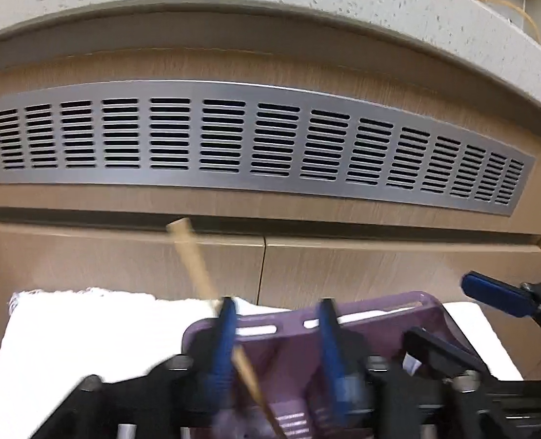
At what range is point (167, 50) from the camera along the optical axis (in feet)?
0.548

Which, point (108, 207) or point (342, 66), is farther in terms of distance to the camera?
point (108, 207)

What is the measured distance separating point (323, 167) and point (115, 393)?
0.201 meters

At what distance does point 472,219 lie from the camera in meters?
0.273

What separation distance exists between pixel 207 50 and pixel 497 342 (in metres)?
0.451

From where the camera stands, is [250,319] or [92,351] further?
[92,351]

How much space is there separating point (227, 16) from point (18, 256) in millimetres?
307

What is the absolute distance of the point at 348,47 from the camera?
7.00 inches

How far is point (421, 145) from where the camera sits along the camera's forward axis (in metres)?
0.222

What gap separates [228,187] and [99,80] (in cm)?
12.8

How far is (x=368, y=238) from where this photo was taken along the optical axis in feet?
0.929

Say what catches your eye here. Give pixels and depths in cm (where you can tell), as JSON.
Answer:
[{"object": "white towel", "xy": [79, 335], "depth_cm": 23.6}, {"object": "long metal vent grille", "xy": [250, 141], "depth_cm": 20.8}, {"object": "wooden chopstick", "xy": [196, 257]}, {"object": "purple slotted utensil holder", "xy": [377, 311], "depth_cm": 19.4}]

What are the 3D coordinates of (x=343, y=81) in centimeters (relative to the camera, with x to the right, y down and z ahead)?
(5.1, -9.7, 19.1)

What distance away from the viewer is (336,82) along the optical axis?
0.191 m

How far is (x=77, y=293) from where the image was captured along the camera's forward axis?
0.268 meters

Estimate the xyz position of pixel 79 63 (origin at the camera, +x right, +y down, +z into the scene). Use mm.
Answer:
(-135, -111, 159)

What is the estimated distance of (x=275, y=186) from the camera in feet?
0.753

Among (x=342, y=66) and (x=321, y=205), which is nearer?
(x=342, y=66)
